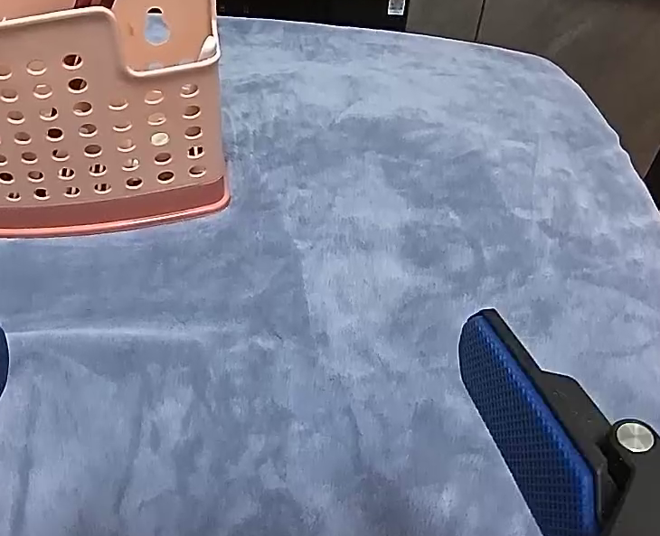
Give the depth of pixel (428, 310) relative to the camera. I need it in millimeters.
Around 306 millimeters.

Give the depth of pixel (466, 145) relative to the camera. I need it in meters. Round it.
Around 0.40 meters.

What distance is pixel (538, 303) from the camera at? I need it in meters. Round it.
Around 0.31 meters.

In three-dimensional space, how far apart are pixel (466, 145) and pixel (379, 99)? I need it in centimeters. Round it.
Around 8 centimeters.

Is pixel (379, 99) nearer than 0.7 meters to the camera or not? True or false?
True.

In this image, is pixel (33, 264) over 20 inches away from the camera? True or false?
False.

